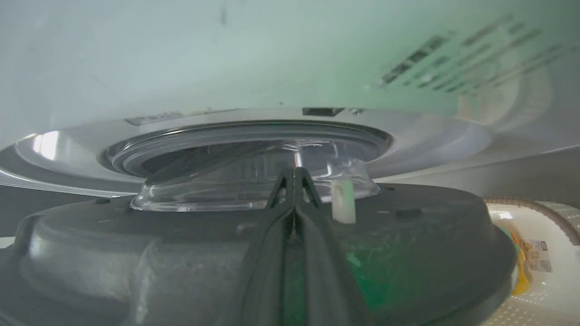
Estimate depth: point (530, 270).
Approximately 36.8 cm

